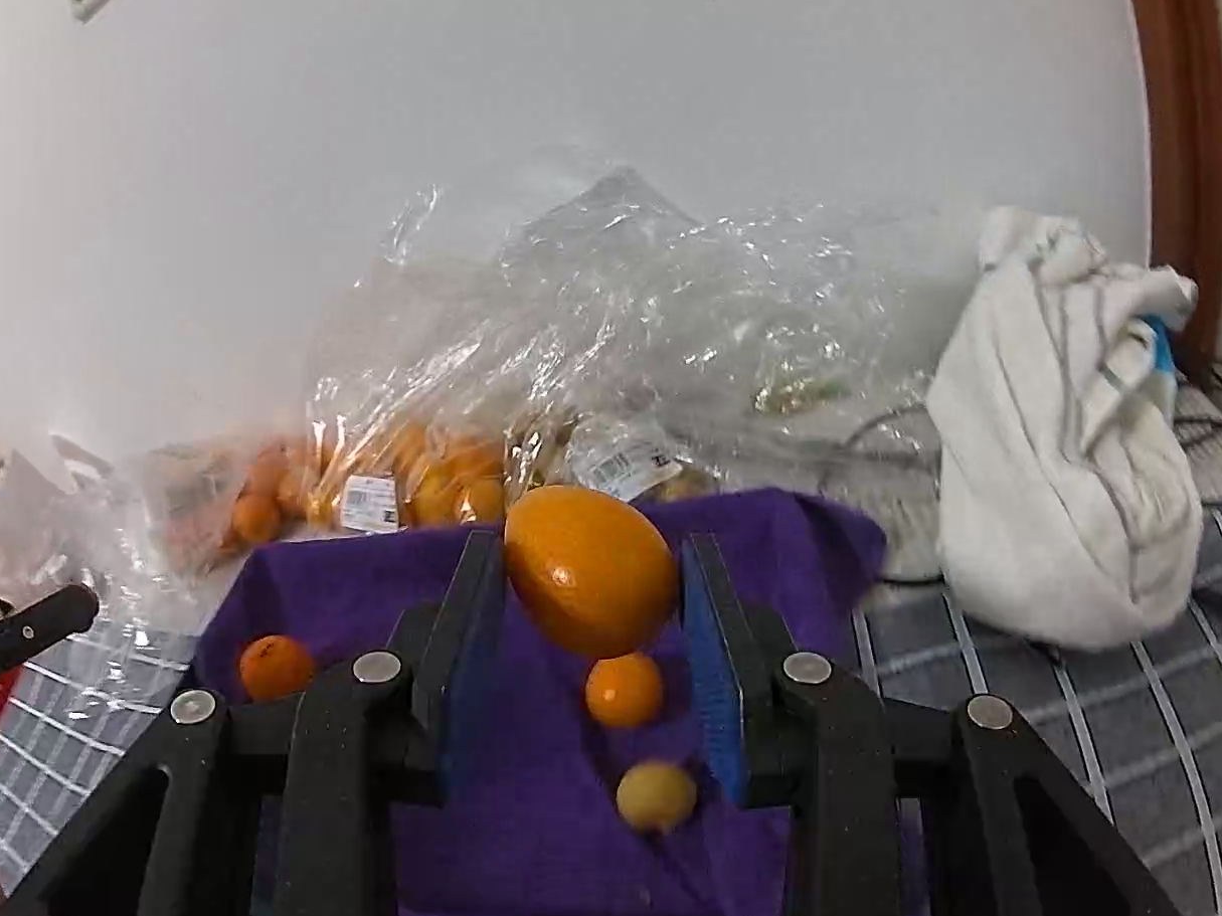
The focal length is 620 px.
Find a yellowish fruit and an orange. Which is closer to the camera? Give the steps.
Yellowish fruit: at (655, 795), depth ~ 18.2 cm
Orange: at (592, 577), depth ~ 10.8 cm
Depths: 10.8 < 18.2
Answer: orange
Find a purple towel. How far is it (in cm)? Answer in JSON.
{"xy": [526, 872], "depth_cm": 18.3}
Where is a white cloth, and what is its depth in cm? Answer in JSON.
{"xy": [1068, 509], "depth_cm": 17.6}
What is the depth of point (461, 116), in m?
0.376
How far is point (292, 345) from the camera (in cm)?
47.3
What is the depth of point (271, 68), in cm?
36.3
